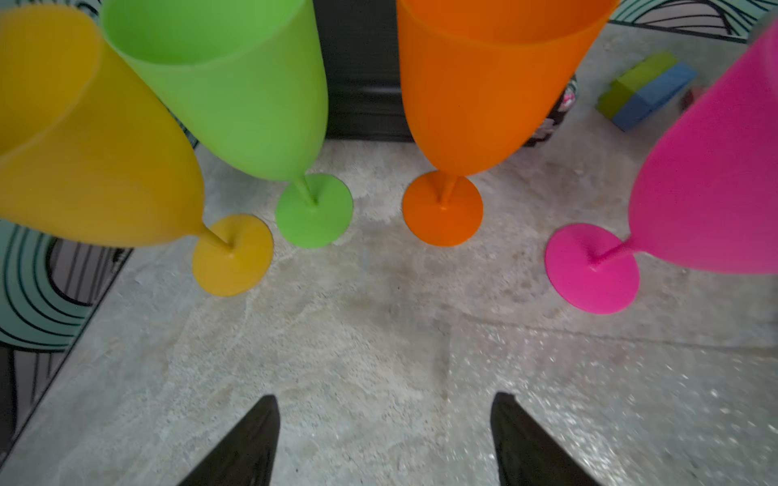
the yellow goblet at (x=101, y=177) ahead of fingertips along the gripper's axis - 4.8 centimeters
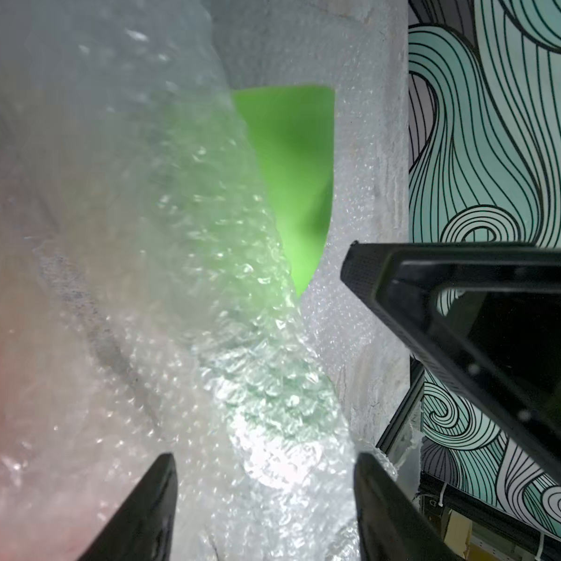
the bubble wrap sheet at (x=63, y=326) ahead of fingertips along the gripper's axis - 5.6 centimeters
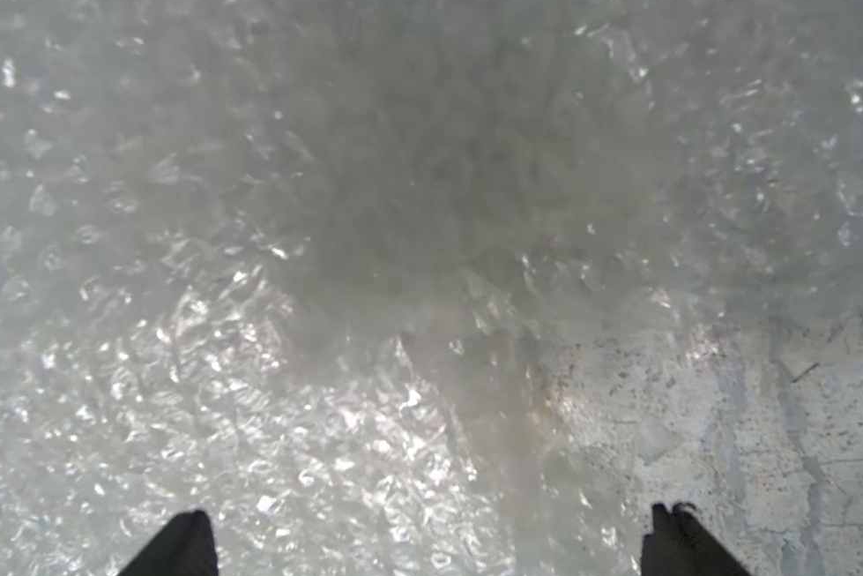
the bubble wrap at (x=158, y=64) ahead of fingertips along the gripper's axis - 5.2 centimeters
